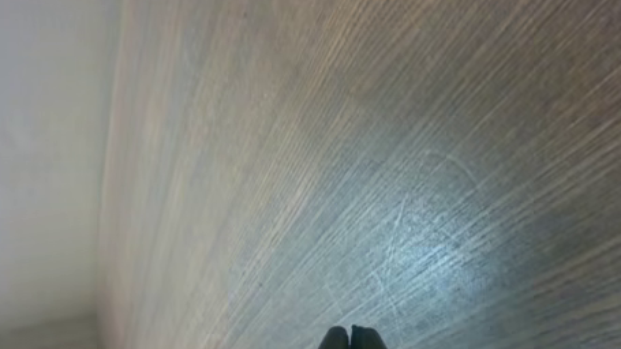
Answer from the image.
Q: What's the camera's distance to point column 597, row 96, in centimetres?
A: 10.8
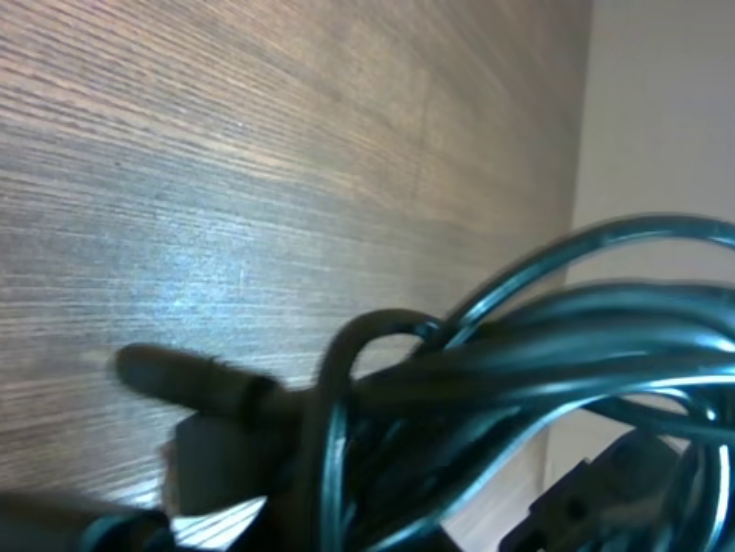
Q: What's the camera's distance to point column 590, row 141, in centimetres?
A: 73.1
